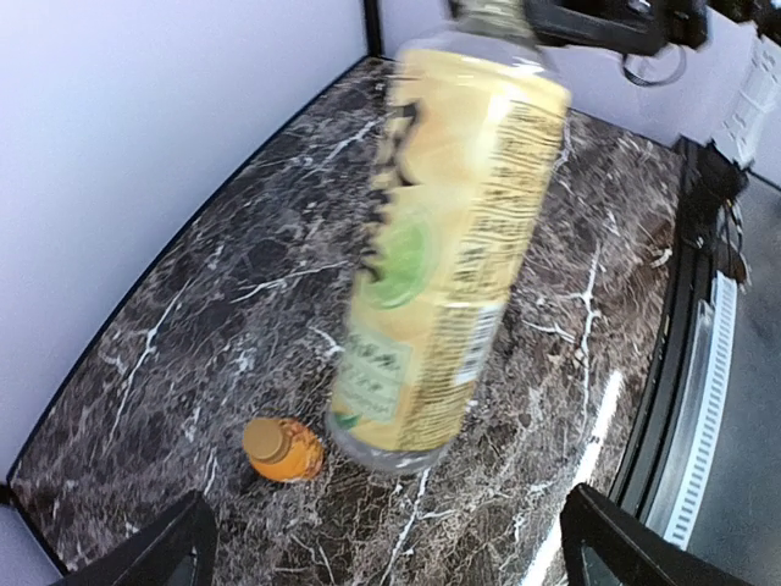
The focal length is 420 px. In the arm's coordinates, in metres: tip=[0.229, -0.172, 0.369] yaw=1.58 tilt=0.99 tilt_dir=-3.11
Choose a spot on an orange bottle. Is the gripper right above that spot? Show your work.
Orange bottle: at (283, 451)
Spot straight below the gripper: (405, 529)
Gap right in the picture ≈ -0.103 m
Gap up in the picture ≈ 0.067 m
Picture right, in the arm's axes = (cos(yaw), sin(yaw)) = (cos(1.58), sin(1.58)) = (-0.009, 1.000)
Picture up, in the arm's axes = (-sin(yaw), cos(yaw)) = (-1.000, -0.009)
Move = gap right * picture right + gap up * picture up = -0.103 * (-0.009, 1.000) + 0.067 * (-1.000, -0.009) = (-0.066, -0.104) m
Goal = tip + move = (0.229, -0.172) + (-0.066, -0.104) = (0.163, -0.276) m
Distance to move = sqrt((-0.066)^2 + (-0.104)^2) = 0.123 m
Lined up (within 0.02 m)? 0.123 >= 0.02, so no
